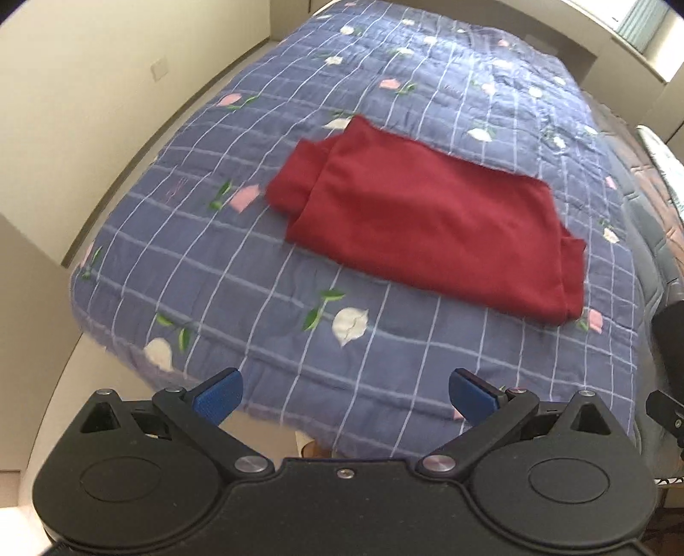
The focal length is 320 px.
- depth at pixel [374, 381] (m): 0.357
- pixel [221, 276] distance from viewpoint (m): 0.387
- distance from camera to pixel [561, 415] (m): 0.074
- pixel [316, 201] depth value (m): 0.409
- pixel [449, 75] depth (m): 0.665
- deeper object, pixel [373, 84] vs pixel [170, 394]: pixel [373, 84]
